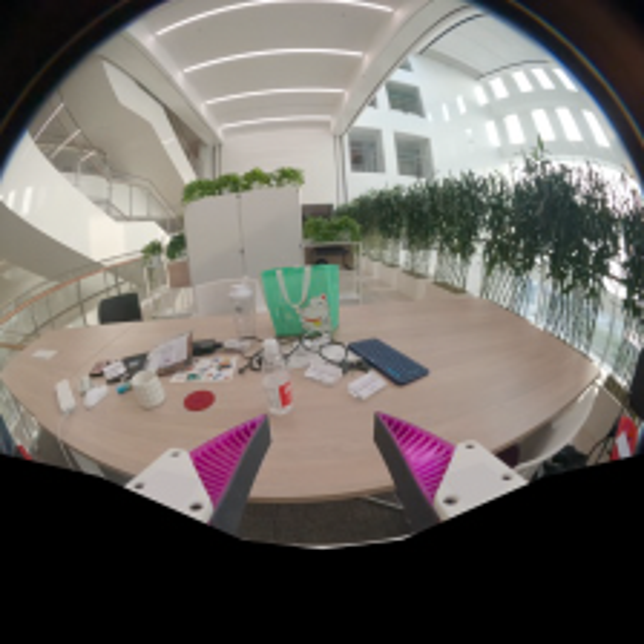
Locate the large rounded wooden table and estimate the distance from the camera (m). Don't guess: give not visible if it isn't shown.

(432, 360), 0.71 m

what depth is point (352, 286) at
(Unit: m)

Roughly 3.57 m from the viewpoint.

